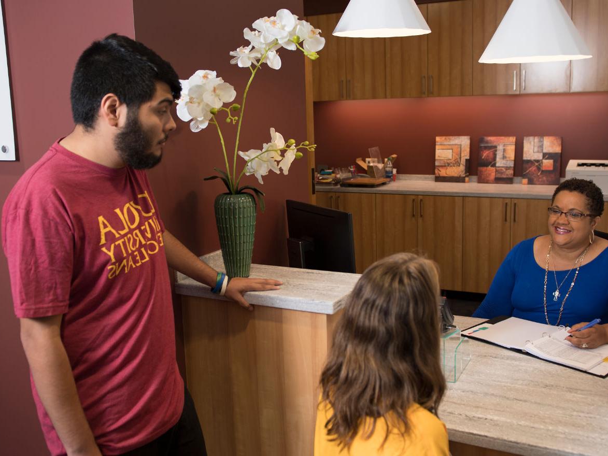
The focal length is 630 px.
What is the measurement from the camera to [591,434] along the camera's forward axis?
161 centimetres

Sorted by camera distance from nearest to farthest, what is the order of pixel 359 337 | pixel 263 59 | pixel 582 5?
pixel 359 337
pixel 263 59
pixel 582 5

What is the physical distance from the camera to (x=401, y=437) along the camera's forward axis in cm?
124

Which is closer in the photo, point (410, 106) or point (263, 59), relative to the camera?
point (263, 59)

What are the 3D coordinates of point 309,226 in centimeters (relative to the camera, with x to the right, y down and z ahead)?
(2, -1, 247)

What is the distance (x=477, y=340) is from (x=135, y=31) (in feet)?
5.05

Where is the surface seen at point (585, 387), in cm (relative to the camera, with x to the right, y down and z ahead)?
(83, 47, 187)

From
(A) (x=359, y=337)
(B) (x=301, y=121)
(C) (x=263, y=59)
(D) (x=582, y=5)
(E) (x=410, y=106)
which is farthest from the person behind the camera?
(E) (x=410, y=106)

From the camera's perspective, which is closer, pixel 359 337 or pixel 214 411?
pixel 359 337

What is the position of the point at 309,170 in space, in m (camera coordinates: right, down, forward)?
(0.03, -0.33, 3.58)

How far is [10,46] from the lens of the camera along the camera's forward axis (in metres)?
2.09

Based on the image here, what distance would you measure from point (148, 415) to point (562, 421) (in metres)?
1.07

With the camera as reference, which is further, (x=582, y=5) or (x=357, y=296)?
(x=582, y=5)

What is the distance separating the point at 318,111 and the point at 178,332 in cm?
443

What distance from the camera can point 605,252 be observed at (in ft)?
8.23

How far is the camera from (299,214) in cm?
253

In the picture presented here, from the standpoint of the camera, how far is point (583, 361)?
2.03 metres

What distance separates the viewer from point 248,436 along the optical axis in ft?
6.78

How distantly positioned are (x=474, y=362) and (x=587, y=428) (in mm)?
456

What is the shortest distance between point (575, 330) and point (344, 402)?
4.09 feet

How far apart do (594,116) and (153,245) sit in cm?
463

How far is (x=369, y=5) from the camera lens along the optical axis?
6.86ft

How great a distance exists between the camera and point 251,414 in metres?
2.04
